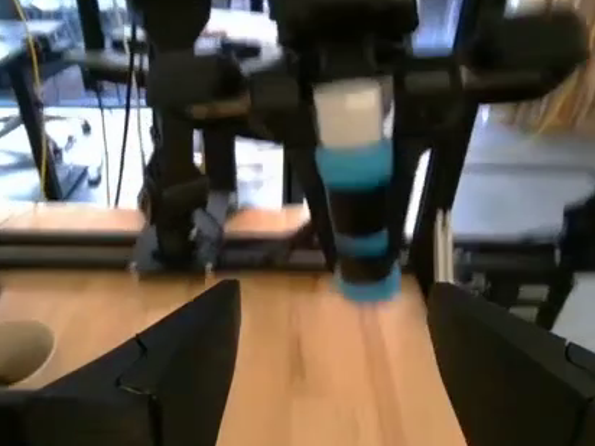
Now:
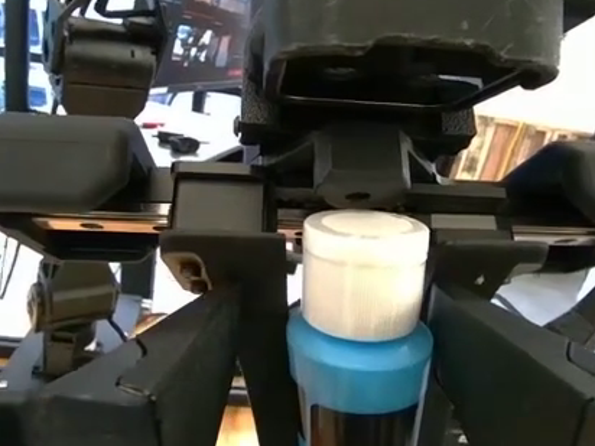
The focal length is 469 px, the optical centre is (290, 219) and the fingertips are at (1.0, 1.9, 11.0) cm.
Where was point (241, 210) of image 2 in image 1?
[287, 89]
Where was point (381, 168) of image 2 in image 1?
[354, 58]
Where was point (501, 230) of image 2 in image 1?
[452, 78]
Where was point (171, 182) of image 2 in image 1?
[248, 79]
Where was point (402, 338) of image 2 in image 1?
[372, 147]
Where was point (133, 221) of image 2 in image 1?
[234, 102]
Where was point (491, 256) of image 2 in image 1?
[428, 97]
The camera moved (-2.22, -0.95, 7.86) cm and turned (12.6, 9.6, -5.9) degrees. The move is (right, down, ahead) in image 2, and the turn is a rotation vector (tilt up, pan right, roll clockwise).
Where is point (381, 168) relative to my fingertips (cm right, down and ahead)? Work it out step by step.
Match in image 1: (354, 58)
Lens distortion: small
Corrected for the turn = (354, 58) rotated by (-12.6, -9.6, 5.9) degrees = (284, 171)
Shift in x = 284 - 381 = -97 px
Pixels from centre = 284 - 290 = -6 px
Depth = (focal length * move right - pixels from centre * move ahead) / shift = (469 * (-2.22) - (-6) * 7.86) / (-97) = (-1041.18 - (-47.16)) / (-97) = -994.02 / (-97) = 10.2 cm
Right of the camera = (x - centre x) * depth / focal length = (381 - 290) * 10.2 / 469 = 2.0 cm
Down from the camera = (y - centre y) * depth / focal length = (168 - 219) * 10.2 / 469 = -1.1 cm
From the fingertips = (right, down, depth) - fingertips = (2.0, -1.1, 10.2) - (1.0, 1.9, 11.0) = (1.0, -3.0, -0.8) cm
Would closing now pinch that exact spot? no
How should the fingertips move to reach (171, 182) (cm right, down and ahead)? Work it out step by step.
Match in image 1: (248, 79)
Lens distortion: small
Corrected for the turn = (248, 79) rotated by (-12.6, -9.6, 5.9) degrees = (179, 176)
Shift in x = 179 - 171 = 8 px, too small to triangulate
Depth by eye ~ 11.8 cm
Right of the camera = (x - centre x) * depth / focal length = (171 - 290) * 11.8 / 469 = -3.0 cm
Down from the camera = (y - centre y) * depth / focal length = (182 - 219) * 11.8 / 469 = -0.9 cm
From the fingertips = (right, down, depth) - fingertips = (-3.0, -0.9, 11.8) - (1.0, 1.9, 11.0) = (-4.0, -2.8, 0.8) cm
Would closing now pinch that exact spot? no
